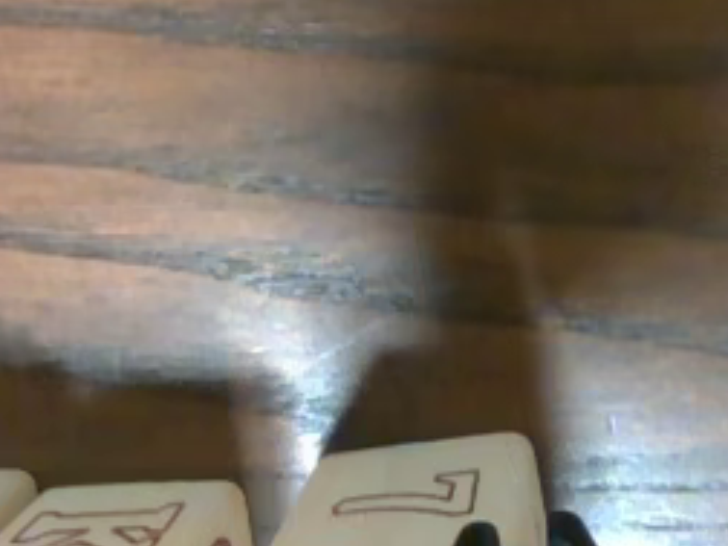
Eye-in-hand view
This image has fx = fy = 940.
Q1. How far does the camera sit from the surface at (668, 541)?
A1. 12 cm

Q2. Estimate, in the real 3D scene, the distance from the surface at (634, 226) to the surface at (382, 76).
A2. 4 cm

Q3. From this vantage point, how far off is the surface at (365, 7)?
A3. 12 cm

